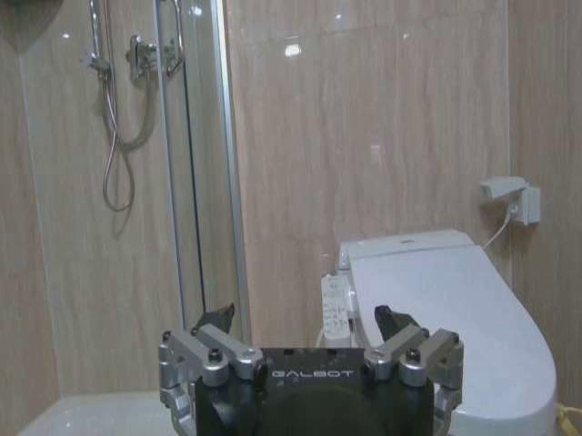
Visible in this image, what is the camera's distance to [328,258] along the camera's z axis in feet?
3.782

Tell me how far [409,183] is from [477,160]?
0.260 m

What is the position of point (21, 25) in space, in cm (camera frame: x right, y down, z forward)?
(-114.1, -61.5, 124.5)

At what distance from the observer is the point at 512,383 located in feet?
1.588

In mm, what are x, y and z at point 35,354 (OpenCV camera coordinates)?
(-1049, 415, 1199)

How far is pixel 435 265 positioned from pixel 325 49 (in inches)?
29.24

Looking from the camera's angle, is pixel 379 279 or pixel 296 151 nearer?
pixel 379 279

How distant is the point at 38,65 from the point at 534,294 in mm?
2084

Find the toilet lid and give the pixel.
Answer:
(455, 318)

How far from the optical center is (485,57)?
1102 mm

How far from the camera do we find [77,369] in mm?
1230

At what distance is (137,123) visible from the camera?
121.8cm

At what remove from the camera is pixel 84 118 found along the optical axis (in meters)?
1.234

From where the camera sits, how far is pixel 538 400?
0.447 m

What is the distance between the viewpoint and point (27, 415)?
3.758 feet

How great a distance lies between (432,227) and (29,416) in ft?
5.444
